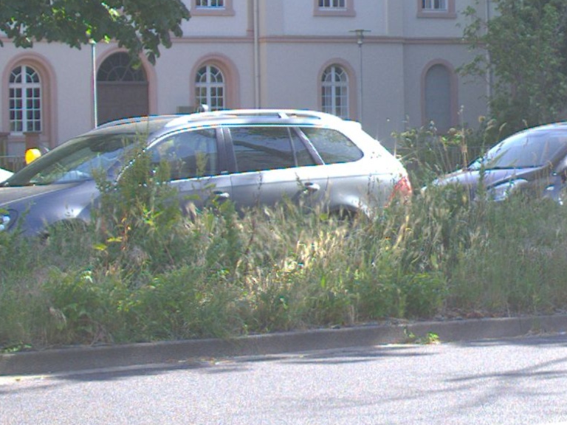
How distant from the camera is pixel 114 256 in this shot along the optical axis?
16.6m

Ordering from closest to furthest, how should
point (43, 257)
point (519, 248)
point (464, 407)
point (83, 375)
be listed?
point (464, 407), point (83, 375), point (43, 257), point (519, 248)

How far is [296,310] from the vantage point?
1629 centimetres

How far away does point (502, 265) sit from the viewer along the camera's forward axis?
57.9 feet

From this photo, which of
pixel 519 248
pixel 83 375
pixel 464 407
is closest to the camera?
pixel 464 407

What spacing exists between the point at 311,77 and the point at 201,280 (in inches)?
2476

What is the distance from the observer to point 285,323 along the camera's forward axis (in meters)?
16.2

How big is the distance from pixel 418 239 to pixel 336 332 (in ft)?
5.93

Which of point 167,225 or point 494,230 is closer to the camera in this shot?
point 167,225

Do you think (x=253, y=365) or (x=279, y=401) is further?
(x=253, y=365)

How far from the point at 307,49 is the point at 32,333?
63.9 m

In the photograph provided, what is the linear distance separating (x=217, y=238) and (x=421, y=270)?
5.28 ft

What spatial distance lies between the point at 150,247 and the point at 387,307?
162cm

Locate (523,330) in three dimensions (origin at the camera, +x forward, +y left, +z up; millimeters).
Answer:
(17119, -1621, -793)

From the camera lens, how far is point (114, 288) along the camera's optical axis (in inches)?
611

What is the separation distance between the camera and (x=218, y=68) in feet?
255

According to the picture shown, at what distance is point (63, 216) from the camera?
18.9m

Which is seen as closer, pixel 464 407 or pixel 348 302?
pixel 464 407

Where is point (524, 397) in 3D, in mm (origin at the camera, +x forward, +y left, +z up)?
(13880, -1322, -1008)

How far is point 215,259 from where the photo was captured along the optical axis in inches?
652

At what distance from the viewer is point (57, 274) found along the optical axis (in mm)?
16143

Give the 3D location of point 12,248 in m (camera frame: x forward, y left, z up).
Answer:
(16.12, 1.71, -0.22)

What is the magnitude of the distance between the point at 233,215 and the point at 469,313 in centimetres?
179
